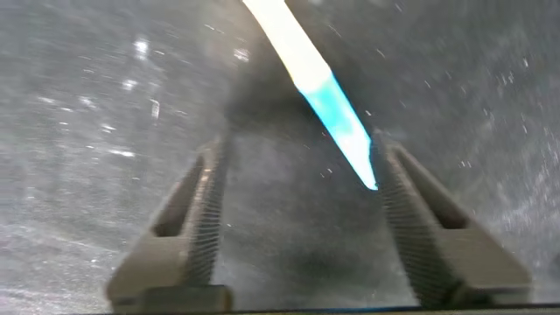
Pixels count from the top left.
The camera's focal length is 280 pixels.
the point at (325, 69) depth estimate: 0.12 m
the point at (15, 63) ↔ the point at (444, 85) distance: 0.18 m
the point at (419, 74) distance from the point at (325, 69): 0.04 m
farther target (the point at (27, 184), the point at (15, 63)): The point at (27, 184)
